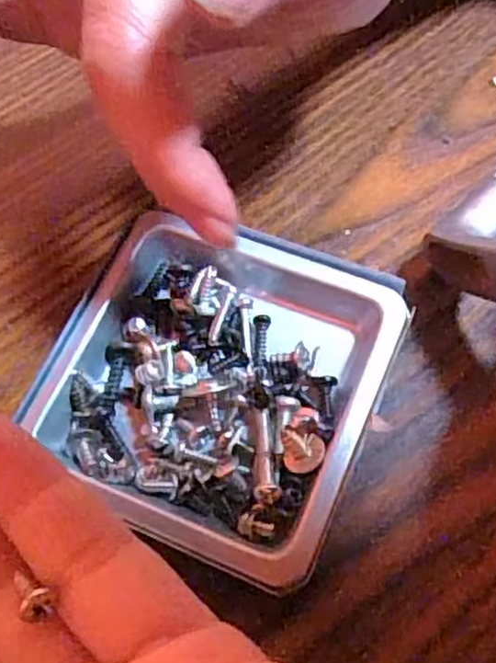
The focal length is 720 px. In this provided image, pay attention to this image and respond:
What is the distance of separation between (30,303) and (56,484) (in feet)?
0.266

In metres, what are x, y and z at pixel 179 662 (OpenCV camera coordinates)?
(-0.010, 0.047, 0.101)

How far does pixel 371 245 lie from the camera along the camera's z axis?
0.188 m

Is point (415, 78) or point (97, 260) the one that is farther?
point (415, 78)

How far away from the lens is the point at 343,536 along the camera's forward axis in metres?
0.150

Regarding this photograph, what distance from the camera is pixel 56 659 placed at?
106 millimetres

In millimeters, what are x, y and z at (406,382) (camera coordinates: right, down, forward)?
(37, 12, 168)

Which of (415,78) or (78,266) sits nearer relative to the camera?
(78,266)

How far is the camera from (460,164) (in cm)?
20.1

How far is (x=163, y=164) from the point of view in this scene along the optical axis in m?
0.136

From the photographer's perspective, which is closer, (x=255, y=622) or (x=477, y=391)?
(x=255, y=622)

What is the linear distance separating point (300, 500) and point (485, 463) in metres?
0.044

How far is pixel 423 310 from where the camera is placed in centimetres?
17.7

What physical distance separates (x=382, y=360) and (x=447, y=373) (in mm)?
22

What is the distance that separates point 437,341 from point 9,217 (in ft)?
0.388

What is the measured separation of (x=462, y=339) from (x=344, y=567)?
63mm

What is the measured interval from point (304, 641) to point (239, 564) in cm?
2.0

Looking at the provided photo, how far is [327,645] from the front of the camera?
139 millimetres

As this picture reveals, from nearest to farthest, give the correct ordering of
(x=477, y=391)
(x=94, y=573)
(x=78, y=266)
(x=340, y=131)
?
(x=94, y=573), (x=477, y=391), (x=78, y=266), (x=340, y=131)

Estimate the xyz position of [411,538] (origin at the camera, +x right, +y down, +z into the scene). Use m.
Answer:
(0.034, 0.044, 0.149)

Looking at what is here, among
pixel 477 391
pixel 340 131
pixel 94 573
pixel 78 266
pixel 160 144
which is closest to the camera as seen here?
pixel 94 573

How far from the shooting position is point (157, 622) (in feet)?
0.349

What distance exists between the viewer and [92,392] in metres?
0.162
